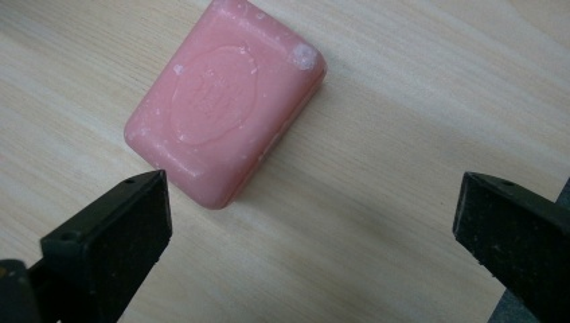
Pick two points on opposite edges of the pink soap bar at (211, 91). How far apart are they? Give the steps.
True size ≈ 5.2 cm
Edge pixels: (171, 61), (276, 140)
Size in pixels = √((276 − 171)² + (140 − 61)²) = 131 px
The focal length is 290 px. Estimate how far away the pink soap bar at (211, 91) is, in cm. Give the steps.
Depth = focal length × true size / size in pixels = 290 × 5.2 / 131 = 11.5 cm
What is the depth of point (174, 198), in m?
0.143
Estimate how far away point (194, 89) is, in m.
0.112
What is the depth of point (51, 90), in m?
0.154
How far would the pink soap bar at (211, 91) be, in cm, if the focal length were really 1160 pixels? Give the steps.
Depth = focal length × true size / size in pixels = 1160 × 5.2 / 131 = 46.0 cm
